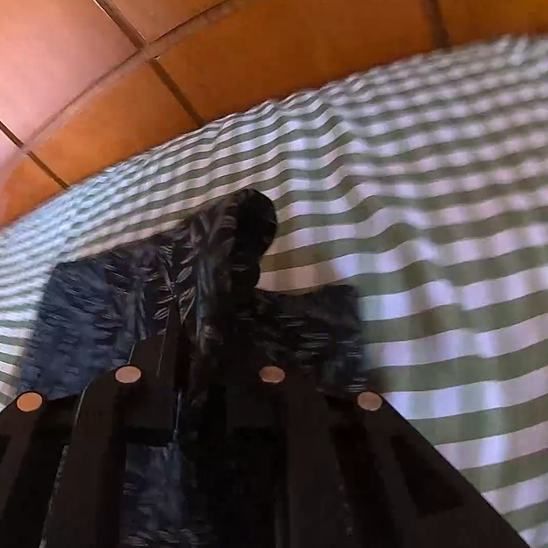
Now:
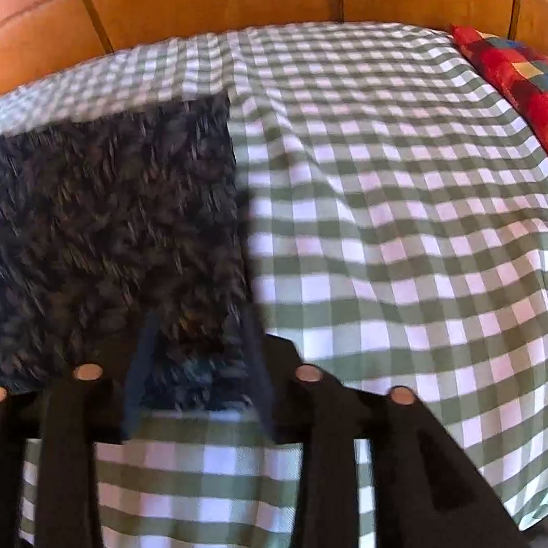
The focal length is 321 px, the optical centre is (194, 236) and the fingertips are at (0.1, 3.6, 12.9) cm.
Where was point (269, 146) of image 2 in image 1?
[414, 297]
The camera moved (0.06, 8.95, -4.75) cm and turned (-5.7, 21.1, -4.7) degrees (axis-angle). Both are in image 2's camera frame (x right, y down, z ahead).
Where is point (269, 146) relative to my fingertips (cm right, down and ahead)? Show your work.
Match in image 1: (414, 297)
Lens distortion: too large to triangulate
Estimated depth ≈ 22.4 cm
Right of the camera ≈ 5.5 cm
Down from the camera ≈ -6.6 cm
Offset = (right, down, depth) - fingertips = (5.5, -6.6, 22.4) - (0.1, 3.6, 12.9) = (5.4, -10.2, 9.5) cm
Between the fingers? no
